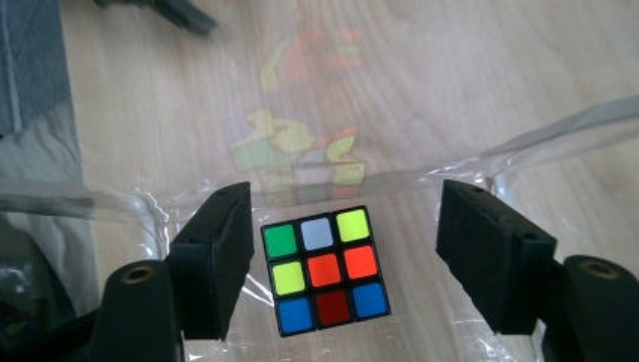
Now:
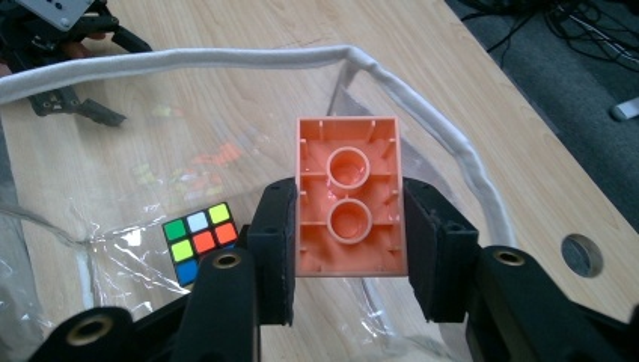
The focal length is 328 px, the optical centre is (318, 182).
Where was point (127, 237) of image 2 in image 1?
hidden
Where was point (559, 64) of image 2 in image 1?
out of view
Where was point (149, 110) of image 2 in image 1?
[249, 15]
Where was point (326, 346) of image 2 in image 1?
out of view
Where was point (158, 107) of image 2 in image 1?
[262, 12]
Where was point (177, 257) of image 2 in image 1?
[279, 288]
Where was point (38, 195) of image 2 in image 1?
[100, 128]
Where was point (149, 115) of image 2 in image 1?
[249, 23]
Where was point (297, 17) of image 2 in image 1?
out of view
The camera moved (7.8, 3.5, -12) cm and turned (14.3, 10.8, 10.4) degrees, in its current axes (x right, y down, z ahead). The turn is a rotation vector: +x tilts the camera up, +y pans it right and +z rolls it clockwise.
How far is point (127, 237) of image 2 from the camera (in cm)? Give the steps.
In image 1: hidden, so can't triangulate
Depth by eye ~ 31.2 cm
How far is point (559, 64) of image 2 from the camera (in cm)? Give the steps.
In image 1: out of view, so can't triangulate
Depth by eye ~ 141.6 cm
